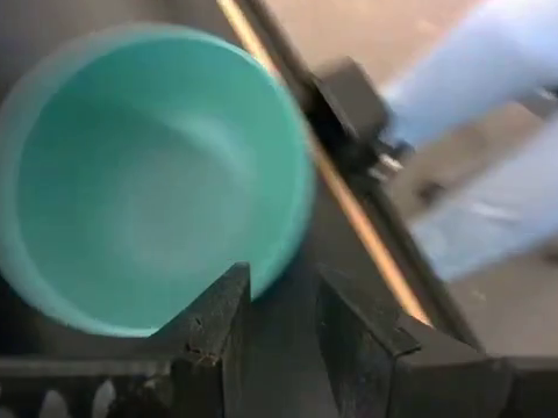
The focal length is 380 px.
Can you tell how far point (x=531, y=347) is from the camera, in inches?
40.3 inches
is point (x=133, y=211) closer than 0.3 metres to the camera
yep
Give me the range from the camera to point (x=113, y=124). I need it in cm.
22.2 centimetres
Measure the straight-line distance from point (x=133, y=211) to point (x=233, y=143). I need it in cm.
7.5 centimetres
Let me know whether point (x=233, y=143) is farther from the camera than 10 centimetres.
yep
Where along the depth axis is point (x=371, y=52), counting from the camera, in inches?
43.9 inches
